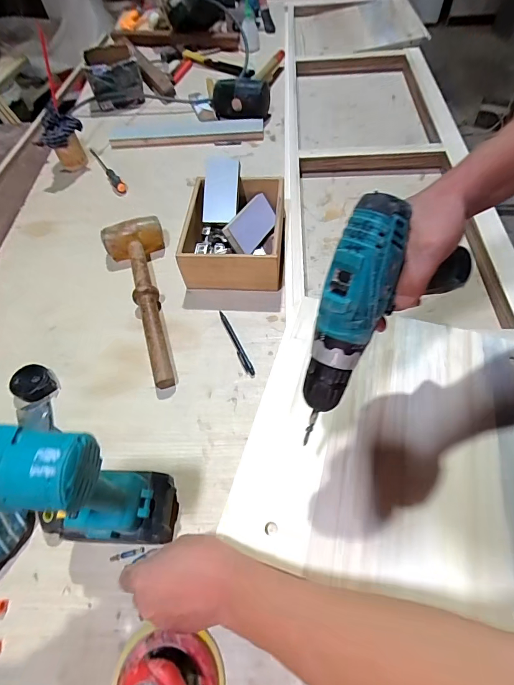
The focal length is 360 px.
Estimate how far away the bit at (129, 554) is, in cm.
44.1
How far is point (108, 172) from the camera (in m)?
0.847
